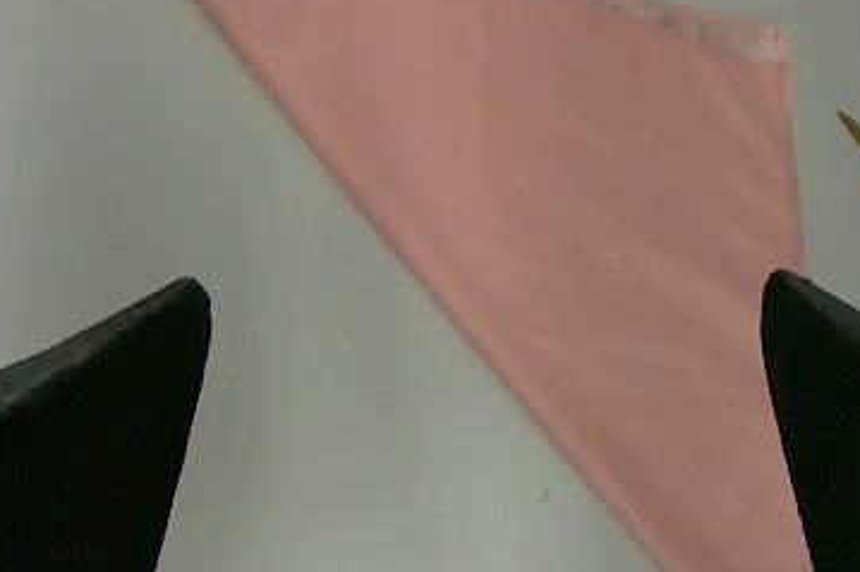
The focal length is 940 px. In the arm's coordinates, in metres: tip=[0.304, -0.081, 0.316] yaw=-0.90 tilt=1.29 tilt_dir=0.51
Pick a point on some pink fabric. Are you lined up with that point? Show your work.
Pink fabric: pixel (564, 147)
Going straight down, the gripper lands at: (142, 438)
Error right in the image ≈ 0.218 m
Error up in the image ≈ 0.175 m
Image right, in the arm's axes = (cos(yaw), sin(yaw)) = (cos(-0.90), sin(-0.90)) = (0.622, -0.783)
Image up, in the arm's axes = (-sin(yaw), cos(yaw)) = (0.783, 0.622)
Move = error right × image right + error up × image up = 0.218 × (0.622, -0.783) + 0.175 × (0.783, 0.622) = (0.273, -0.062) m
Goal = tip + move = (0.304, -0.081) + (0.273, -0.062) = (0.577, -0.143) m
Length of the move = √(0.273² + (-0.062)²) = 0.280 m
Lined up (within 0.02 m)? 0.280 ≥ 0.02, so no
